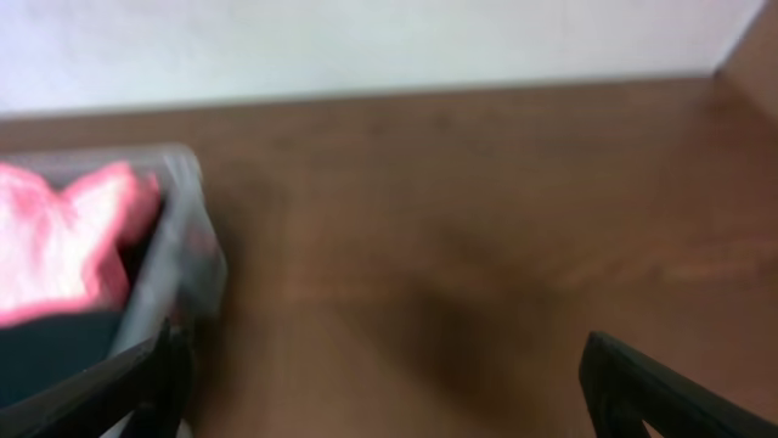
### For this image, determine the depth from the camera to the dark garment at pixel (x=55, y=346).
246 mm

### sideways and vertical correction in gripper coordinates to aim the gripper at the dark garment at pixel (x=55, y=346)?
209 mm to the left, 105 mm down

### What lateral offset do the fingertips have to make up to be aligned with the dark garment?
209 mm to the left

